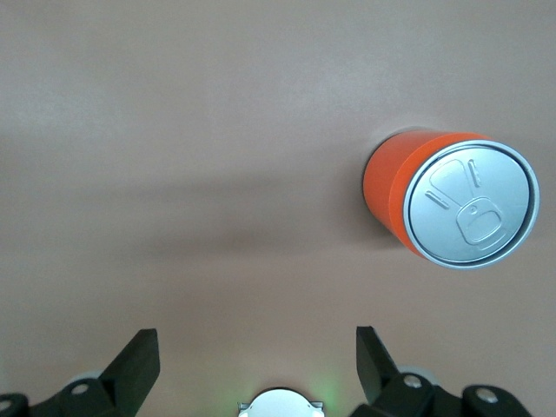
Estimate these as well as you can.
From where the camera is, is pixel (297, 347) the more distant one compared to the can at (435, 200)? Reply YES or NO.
YES.

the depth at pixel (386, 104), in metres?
About 0.574 metres.

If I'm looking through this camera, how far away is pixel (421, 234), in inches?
I'd say 16.4 inches.

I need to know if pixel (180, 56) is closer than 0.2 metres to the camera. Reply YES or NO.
NO.

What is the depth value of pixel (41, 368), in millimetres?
Estimated at 726 millimetres.

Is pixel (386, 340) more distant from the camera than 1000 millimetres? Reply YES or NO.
NO.

